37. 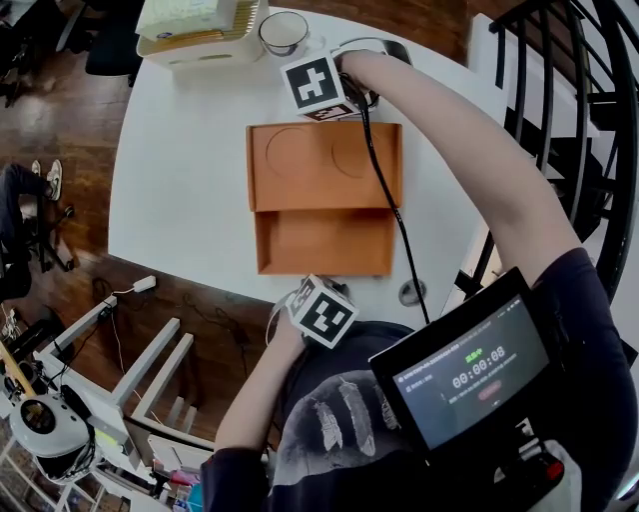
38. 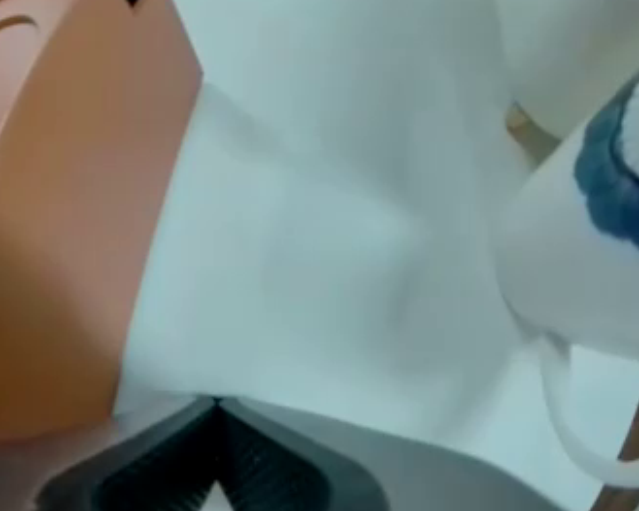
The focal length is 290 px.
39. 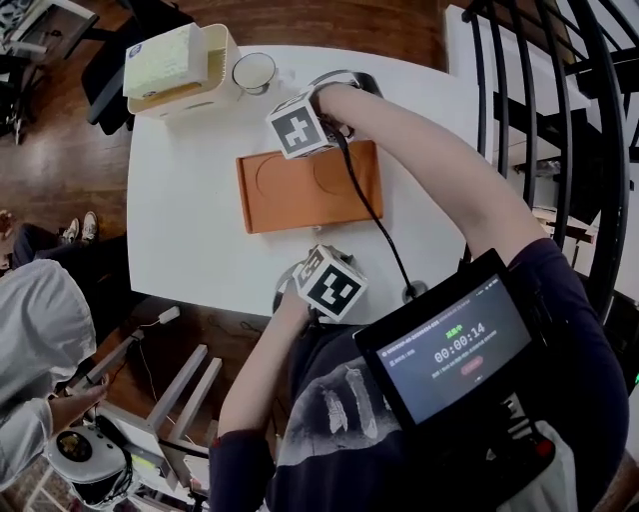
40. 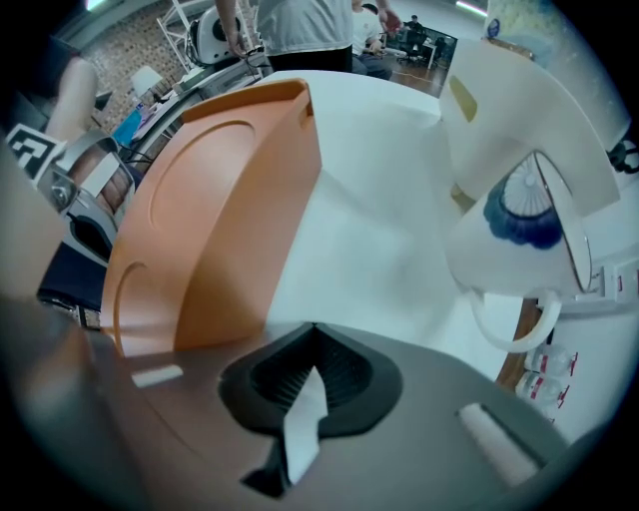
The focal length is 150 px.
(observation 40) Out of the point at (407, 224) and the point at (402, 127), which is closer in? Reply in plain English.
The point at (407, 224) is nearer the lens.
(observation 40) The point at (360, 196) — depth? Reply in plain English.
Its depth is about 12.6 centimetres.
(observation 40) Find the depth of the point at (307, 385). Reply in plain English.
About 9.6 centimetres.
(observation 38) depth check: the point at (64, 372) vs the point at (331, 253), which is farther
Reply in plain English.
The point at (331, 253) is further.
